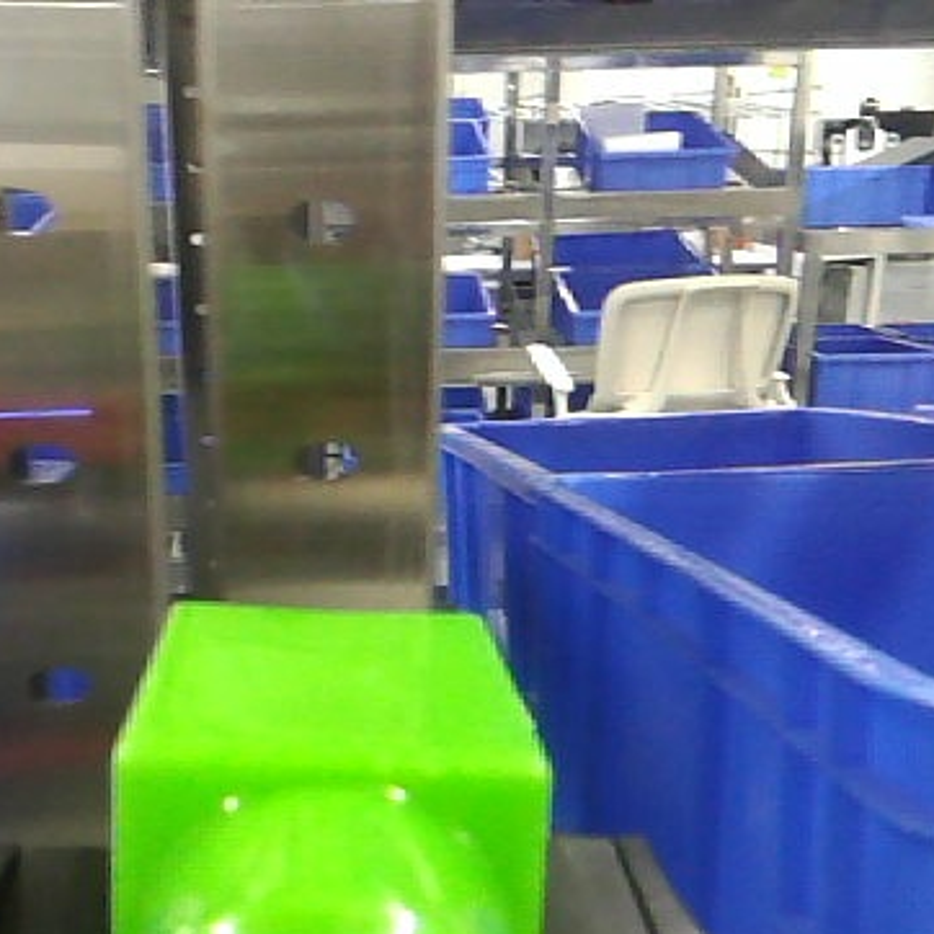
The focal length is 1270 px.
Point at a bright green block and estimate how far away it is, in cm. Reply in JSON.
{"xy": [328, 852], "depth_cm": 8.8}
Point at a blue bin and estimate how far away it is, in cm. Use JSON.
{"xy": [839, 749], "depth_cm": 30.5}
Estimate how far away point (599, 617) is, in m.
0.51
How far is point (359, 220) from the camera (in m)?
0.26
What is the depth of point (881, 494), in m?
0.64
